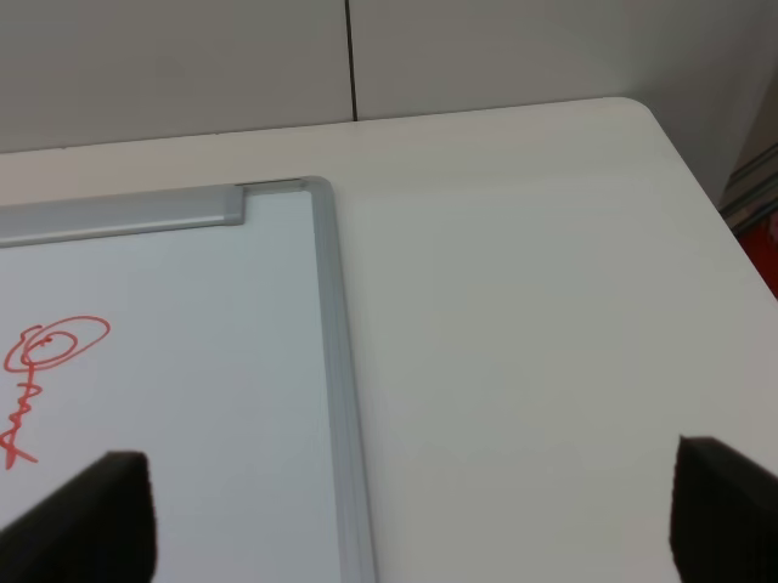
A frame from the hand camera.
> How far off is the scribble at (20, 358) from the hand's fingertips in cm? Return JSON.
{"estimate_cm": 42.7}
